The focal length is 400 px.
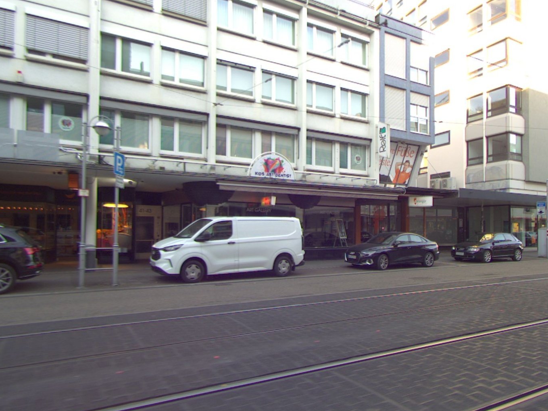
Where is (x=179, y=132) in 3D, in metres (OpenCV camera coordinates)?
(-3.90, -2.90, 16.67)

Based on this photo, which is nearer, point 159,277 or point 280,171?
point 159,277

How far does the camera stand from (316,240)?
22527mm

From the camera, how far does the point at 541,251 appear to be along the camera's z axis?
22476mm

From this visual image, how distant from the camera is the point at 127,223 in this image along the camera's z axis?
1899cm

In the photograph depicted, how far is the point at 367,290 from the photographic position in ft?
29.4

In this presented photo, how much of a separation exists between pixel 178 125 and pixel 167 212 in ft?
18.2

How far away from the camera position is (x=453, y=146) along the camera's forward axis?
30984 millimetres

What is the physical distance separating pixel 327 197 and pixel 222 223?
7563 mm

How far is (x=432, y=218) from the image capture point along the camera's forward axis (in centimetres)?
2675

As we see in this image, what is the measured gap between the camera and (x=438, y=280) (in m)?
11.4

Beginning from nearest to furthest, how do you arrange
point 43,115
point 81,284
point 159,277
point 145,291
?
point 145,291, point 81,284, point 159,277, point 43,115

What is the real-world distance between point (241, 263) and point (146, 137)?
6.78 meters

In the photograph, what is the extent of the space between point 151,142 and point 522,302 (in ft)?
44.3

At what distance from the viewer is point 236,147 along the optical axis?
17842 mm

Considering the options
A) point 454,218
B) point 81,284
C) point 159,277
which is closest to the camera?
point 81,284

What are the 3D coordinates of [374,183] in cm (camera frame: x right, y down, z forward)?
(531, -113, 2090)

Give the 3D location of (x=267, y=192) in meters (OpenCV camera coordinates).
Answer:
(-0.26, -0.57, 17.79)

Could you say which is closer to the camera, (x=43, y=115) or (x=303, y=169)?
(x=43, y=115)

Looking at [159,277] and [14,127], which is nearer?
[159,277]

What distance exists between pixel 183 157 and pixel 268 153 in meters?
3.48

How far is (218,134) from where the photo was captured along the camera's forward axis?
17.5m

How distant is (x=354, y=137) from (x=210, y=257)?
1170cm
